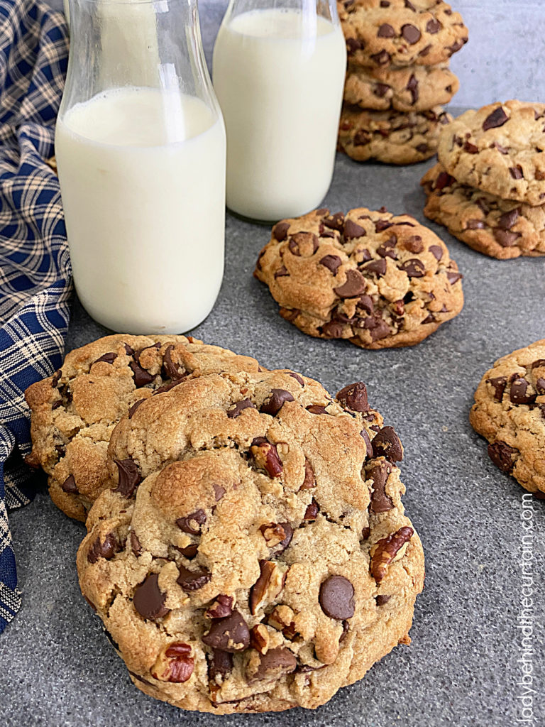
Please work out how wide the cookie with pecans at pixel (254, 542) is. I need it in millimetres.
About 102 mm.
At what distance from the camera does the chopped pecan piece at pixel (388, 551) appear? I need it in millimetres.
I'd say 309 mm.
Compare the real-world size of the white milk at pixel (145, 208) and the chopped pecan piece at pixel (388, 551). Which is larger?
The white milk, by longest dimension.
